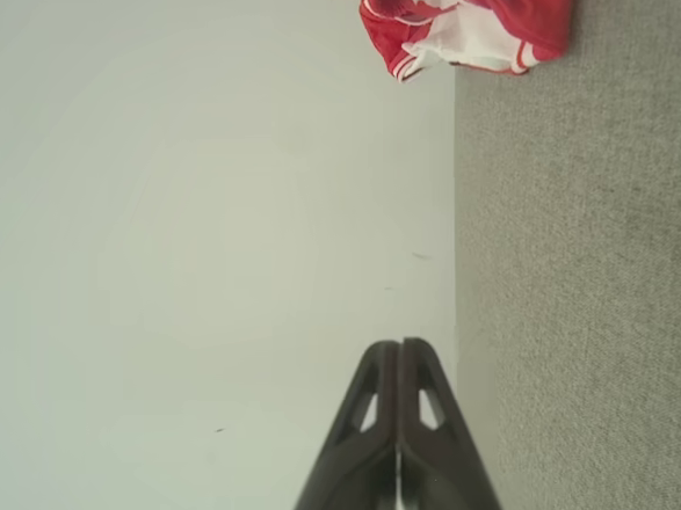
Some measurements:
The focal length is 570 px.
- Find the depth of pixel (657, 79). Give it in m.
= 0.151
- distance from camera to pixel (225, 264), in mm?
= 560
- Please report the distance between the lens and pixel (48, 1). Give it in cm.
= 52.5
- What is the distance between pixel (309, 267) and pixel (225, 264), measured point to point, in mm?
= 77
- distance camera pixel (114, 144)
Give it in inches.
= 21.4
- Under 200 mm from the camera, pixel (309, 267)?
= no
